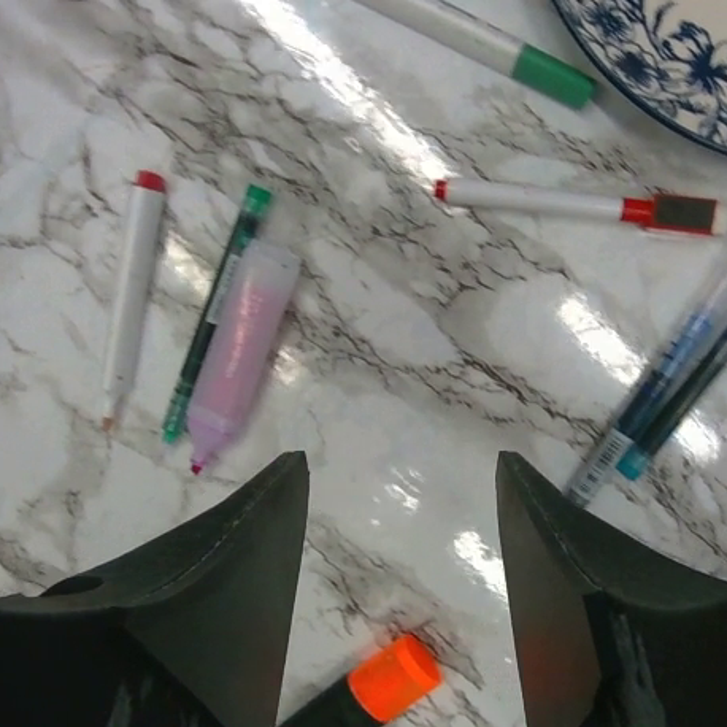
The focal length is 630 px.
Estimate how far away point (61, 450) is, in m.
0.283
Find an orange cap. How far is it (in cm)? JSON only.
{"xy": [399, 675], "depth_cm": 26.1}
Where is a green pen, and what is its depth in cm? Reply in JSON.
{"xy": [257, 199], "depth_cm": 24.8}
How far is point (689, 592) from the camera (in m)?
0.068
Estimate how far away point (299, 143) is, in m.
0.250
